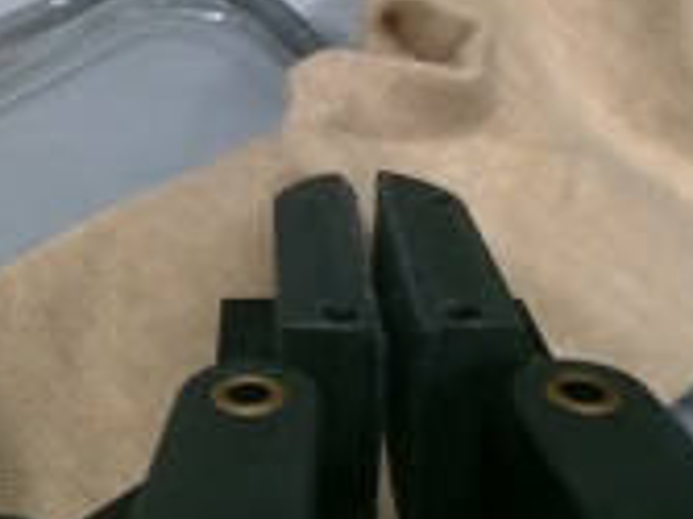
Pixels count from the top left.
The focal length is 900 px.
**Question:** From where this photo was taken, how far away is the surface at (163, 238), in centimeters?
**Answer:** 12.8cm.

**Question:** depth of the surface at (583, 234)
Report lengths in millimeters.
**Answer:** 150mm.

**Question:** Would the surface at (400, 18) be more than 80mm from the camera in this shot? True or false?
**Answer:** True.

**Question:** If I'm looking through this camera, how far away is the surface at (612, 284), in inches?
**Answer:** 5.9in.

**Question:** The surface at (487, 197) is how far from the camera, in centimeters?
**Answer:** 14.1cm.

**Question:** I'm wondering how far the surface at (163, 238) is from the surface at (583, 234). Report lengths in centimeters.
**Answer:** 6.8cm.

